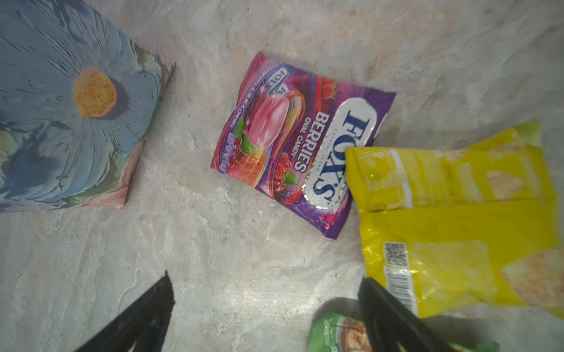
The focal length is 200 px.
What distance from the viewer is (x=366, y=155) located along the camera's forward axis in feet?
0.536

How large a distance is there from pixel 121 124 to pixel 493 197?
12.15 inches

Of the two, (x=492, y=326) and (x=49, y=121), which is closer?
(x=49, y=121)

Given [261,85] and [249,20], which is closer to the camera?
[261,85]

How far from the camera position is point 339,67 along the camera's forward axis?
20.4cm

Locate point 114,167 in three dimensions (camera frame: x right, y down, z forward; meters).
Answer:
(-0.164, -0.009, 0.214)

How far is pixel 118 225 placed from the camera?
0.281m

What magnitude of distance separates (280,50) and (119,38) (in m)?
0.158

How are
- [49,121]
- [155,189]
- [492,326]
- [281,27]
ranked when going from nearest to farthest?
1. [49,121]
2. [492,326]
3. [281,27]
4. [155,189]

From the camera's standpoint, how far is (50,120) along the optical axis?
137mm

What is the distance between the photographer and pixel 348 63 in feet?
0.661

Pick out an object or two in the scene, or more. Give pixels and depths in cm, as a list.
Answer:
- yellow pouch (457, 219): 13.3 cm

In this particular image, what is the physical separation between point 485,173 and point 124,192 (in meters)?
0.358

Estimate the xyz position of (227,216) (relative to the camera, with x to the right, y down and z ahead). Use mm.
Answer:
(-47, 44, 233)

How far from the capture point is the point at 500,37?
0.167m

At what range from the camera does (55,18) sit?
12.9 cm

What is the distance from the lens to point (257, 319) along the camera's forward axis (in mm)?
217

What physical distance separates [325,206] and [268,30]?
0.197 m
